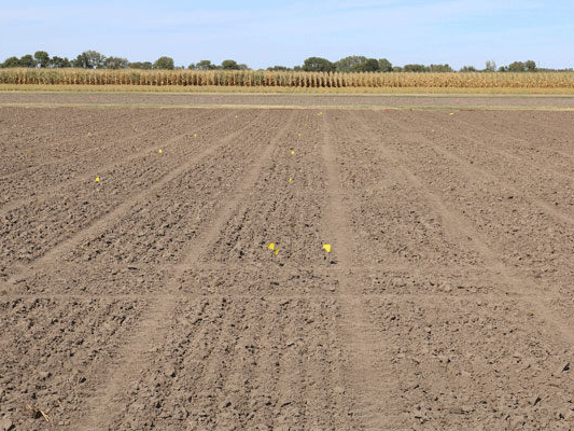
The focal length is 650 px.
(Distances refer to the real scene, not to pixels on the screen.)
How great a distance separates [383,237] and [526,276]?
5.81 ft

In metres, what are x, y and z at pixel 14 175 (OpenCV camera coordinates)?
(-4.70, -0.70, 11.26)

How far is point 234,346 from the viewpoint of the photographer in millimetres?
4367

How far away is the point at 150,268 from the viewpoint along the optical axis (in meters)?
6.12

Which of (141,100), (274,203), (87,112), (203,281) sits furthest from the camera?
(141,100)

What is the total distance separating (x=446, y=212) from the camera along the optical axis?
335 inches

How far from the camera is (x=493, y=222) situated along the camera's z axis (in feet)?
26.2

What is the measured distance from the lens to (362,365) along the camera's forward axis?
161 inches

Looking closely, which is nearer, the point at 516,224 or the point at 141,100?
the point at 516,224

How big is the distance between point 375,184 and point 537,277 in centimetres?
480

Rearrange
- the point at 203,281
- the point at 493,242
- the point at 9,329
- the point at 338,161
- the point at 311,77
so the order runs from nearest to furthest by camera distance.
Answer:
the point at 9,329, the point at 203,281, the point at 493,242, the point at 338,161, the point at 311,77

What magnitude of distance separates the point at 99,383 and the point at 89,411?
1.03 feet

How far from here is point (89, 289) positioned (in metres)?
5.57

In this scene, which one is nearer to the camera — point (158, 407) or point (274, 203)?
point (158, 407)

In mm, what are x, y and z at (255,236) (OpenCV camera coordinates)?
(-349, 235, 7258)

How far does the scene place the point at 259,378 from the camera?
12.8 feet

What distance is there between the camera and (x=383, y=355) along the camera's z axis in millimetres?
4242

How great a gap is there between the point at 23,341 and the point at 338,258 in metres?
3.10

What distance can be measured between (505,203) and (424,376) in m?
5.74

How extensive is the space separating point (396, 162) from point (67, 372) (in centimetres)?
989

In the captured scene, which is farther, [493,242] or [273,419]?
[493,242]

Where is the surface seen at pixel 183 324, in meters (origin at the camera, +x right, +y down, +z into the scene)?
(-0.76, 0.80, 4.76)

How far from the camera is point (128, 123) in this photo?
2226 cm
